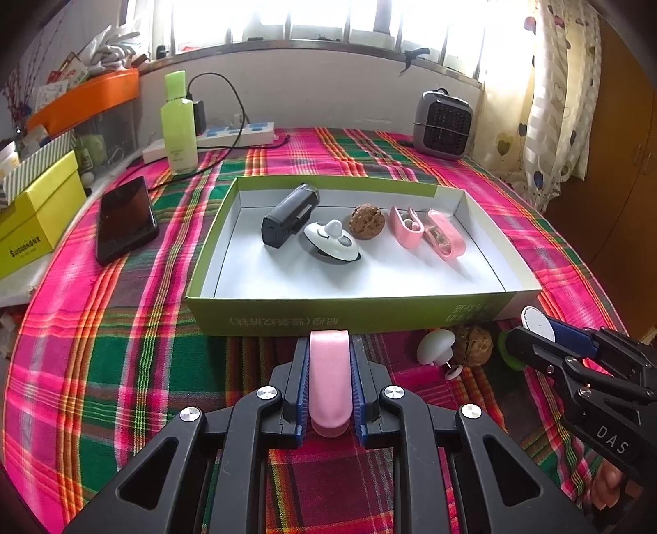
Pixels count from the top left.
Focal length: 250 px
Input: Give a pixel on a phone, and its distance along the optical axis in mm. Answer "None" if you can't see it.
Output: <125, 218>, 203 mm
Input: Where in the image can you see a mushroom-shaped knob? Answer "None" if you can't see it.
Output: <435, 351>
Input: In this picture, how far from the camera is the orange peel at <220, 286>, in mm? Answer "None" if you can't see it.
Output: None
